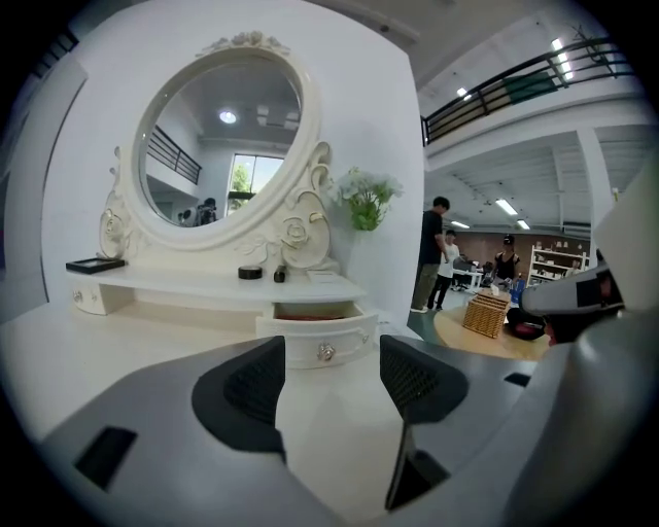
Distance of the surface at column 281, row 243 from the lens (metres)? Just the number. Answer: 0.330
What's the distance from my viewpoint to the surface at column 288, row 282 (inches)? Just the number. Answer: 11.3
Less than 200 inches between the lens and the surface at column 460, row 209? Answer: yep
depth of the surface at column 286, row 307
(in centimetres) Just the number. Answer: 24.2
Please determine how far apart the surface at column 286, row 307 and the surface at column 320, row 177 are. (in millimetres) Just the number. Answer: 292
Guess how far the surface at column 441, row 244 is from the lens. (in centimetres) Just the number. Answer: 187.7
